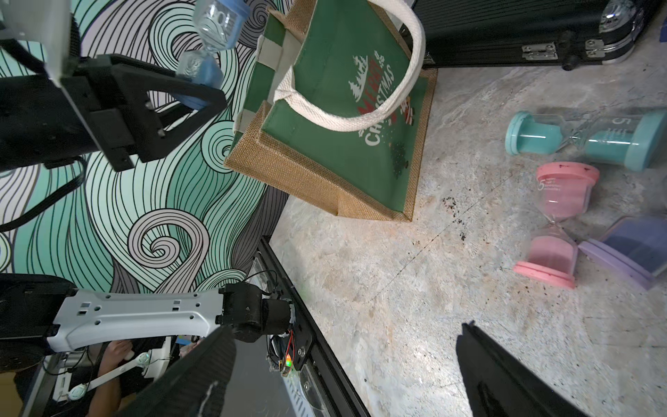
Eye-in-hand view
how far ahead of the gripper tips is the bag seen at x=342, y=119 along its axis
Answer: 0.168 m
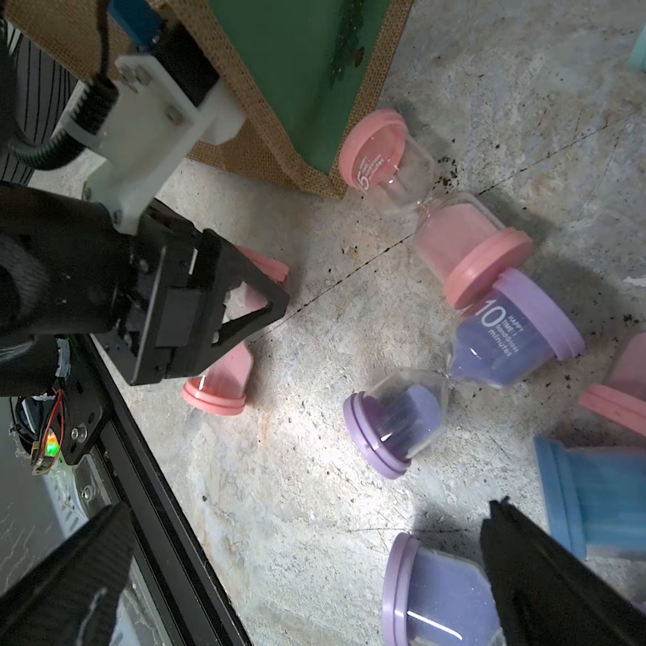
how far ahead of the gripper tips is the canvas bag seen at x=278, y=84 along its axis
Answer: 0.149 m
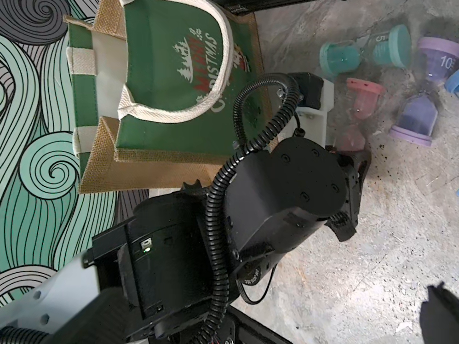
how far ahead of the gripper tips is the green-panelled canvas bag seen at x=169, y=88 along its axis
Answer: 0.290 m
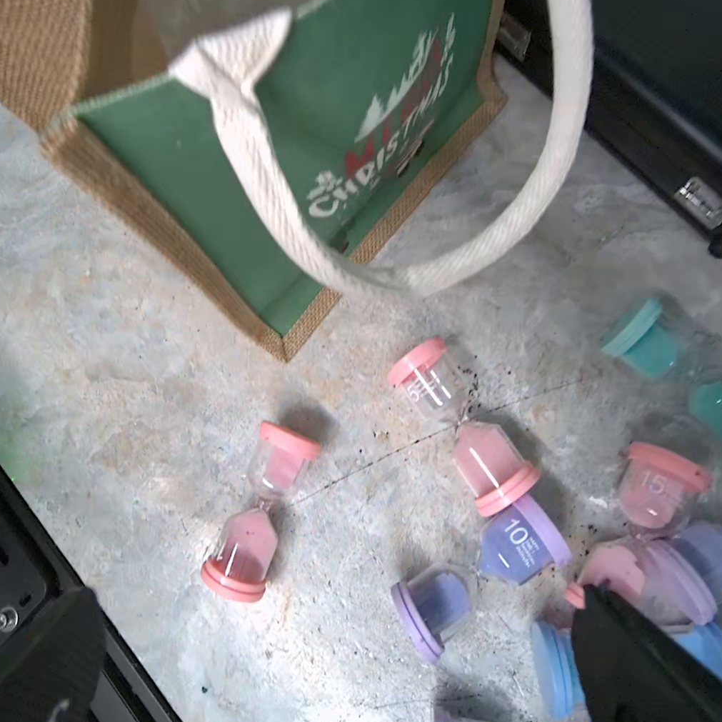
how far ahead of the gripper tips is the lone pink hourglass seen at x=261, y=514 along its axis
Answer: 0.178 m
